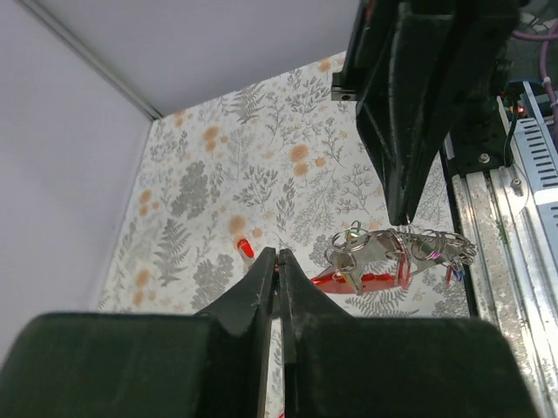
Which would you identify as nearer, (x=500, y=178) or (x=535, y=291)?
(x=535, y=291)

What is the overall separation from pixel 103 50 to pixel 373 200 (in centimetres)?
74.3

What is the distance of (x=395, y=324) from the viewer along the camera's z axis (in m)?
0.035

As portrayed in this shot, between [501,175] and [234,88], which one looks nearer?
[501,175]

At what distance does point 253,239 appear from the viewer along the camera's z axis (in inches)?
24.19

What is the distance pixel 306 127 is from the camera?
0.677 m

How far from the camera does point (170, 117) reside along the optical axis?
0.926 m

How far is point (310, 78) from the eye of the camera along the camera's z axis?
0.735m

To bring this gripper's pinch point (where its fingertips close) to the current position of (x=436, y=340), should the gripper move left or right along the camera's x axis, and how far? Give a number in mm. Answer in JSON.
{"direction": "right", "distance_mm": 19}

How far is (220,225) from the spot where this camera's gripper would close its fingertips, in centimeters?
52.8

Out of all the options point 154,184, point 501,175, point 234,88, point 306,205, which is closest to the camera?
point 501,175

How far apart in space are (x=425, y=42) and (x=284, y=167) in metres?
0.510

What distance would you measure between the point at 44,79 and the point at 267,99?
0.481m

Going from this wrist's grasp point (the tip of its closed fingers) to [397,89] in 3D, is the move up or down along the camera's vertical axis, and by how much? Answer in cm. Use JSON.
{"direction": "up", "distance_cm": 8.1}

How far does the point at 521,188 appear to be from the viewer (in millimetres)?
447

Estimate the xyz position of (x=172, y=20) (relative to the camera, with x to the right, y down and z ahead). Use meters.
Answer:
(-0.241, -0.428, 0.742)

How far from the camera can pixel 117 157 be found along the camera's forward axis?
0.862 metres

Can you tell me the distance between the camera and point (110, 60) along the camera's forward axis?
2.753ft

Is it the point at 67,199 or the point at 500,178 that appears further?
the point at 67,199

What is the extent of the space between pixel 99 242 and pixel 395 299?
0.661 meters

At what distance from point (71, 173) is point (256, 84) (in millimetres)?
470

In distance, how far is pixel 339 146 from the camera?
2.025ft

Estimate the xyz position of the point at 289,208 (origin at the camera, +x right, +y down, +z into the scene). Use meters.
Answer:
(0.016, -0.009, 0.607)

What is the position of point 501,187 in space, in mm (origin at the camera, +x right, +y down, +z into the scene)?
(303, -36, 461)

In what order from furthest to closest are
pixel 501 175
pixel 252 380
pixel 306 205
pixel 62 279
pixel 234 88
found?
pixel 234 88
pixel 62 279
pixel 306 205
pixel 501 175
pixel 252 380

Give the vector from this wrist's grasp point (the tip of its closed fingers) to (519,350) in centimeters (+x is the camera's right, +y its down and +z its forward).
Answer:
(27.1, 13.5, 22.7)

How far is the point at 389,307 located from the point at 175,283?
15.72 inches
